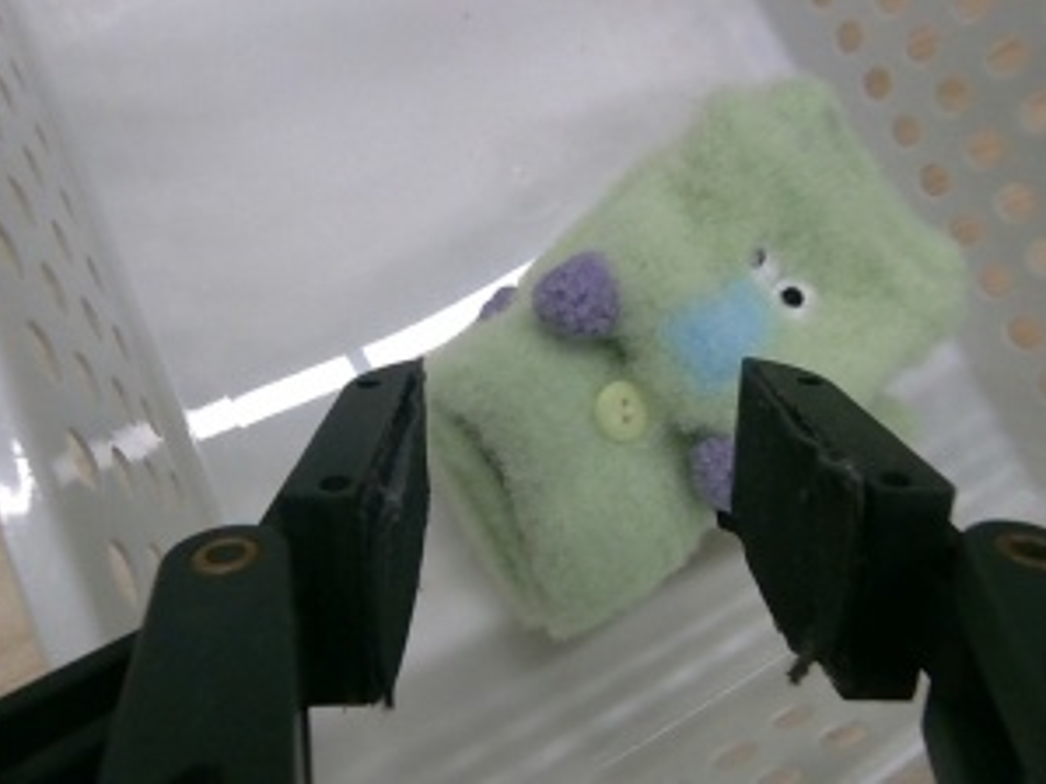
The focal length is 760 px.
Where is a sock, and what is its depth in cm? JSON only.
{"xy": [659, 418], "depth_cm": 14.4}
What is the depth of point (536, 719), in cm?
16.3
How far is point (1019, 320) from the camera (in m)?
0.19
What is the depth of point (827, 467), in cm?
7.4
